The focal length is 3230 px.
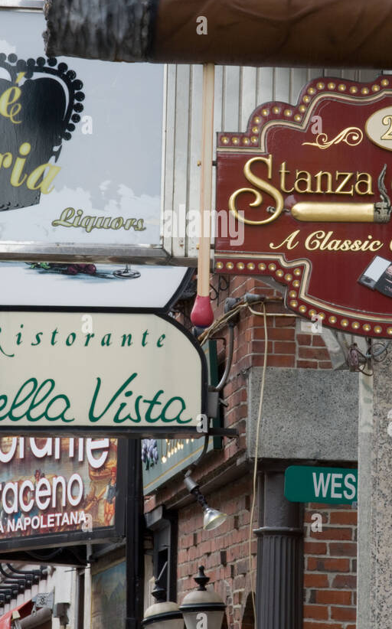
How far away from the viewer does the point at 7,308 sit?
1788 cm

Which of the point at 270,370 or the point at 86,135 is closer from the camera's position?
the point at 86,135

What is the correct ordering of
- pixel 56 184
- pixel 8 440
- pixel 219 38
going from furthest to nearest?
pixel 8 440 > pixel 56 184 > pixel 219 38

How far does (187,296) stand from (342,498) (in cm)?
634

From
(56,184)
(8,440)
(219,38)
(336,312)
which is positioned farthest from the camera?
(8,440)

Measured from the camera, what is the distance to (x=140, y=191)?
13658mm

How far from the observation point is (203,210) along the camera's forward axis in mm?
8294

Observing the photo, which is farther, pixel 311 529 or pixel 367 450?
pixel 311 529

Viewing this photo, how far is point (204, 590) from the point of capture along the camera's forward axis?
19.7 metres

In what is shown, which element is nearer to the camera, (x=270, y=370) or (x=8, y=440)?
(x=270, y=370)

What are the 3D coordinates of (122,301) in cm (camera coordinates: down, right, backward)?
(-7, -41, -1811)

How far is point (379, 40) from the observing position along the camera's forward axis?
272 inches

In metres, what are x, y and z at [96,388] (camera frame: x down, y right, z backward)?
(0.40, -0.54, -17.56)

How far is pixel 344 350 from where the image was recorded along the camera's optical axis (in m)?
15.2

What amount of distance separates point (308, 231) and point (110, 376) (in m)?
8.48

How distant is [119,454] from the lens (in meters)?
23.5

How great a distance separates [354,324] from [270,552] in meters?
10.1

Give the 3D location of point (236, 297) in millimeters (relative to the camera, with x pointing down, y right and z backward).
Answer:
(-112, 261, -20922)

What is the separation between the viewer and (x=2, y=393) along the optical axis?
17496 mm

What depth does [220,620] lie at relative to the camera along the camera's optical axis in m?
19.6

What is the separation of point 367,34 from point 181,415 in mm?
10713

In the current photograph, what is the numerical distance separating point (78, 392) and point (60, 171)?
13.4ft

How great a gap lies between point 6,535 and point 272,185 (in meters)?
16.0
